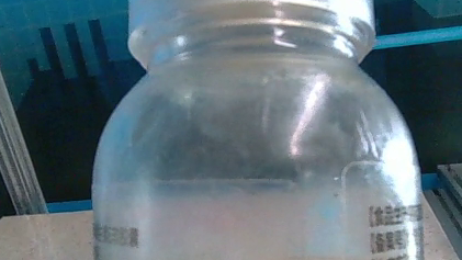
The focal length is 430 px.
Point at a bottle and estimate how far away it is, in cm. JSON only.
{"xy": [251, 240], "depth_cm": 4.8}
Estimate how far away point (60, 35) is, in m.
0.684
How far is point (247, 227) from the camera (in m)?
0.048
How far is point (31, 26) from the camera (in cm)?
68.3
